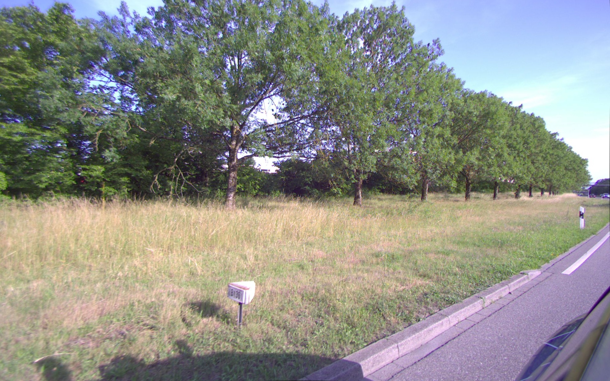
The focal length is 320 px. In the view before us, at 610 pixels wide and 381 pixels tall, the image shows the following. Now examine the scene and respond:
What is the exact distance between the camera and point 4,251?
5964 millimetres

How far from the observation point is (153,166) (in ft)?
69.4

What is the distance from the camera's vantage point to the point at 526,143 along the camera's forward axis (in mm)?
31983

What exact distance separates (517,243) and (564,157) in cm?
4991

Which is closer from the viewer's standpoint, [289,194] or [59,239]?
[59,239]

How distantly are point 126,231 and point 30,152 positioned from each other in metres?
8.58

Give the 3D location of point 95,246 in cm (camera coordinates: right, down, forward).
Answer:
(-419, 118, 644)

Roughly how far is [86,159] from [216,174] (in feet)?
35.3

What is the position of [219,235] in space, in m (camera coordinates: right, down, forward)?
(-2.12, 1.22, 8.19)

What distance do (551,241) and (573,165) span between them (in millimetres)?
56255

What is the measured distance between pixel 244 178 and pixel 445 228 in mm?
15574

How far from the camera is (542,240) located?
9.13 metres

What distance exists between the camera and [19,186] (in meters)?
12.4

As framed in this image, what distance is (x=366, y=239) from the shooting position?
9055 millimetres

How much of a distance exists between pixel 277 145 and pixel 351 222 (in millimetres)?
5622

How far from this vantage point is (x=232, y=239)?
330 inches

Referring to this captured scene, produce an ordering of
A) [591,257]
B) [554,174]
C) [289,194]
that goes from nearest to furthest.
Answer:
1. [591,257]
2. [289,194]
3. [554,174]

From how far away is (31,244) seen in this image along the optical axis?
6.38 metres

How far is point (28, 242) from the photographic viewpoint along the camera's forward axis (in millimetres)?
6604

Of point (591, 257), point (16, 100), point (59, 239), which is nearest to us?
point (59, 239)

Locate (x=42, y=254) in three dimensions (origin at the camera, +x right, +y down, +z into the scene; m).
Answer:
(-5.08, 1.28, 6.19)

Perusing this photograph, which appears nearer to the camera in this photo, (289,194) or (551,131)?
(289,194)

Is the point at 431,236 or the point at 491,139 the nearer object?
the point at 431,236
